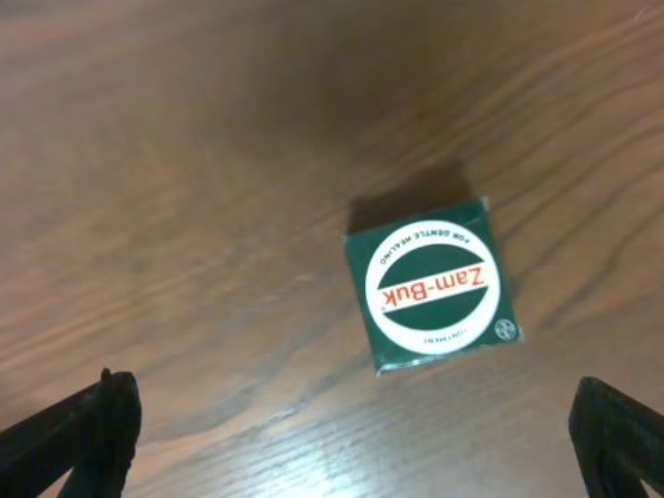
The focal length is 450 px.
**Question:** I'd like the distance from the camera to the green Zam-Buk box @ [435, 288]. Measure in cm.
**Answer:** 18.4 cm

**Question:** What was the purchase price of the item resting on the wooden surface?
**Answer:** The photo does not show its price.

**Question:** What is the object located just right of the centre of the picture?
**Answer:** A small Zam-Buk ointment box.

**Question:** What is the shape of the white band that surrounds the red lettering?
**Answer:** A circular ring.

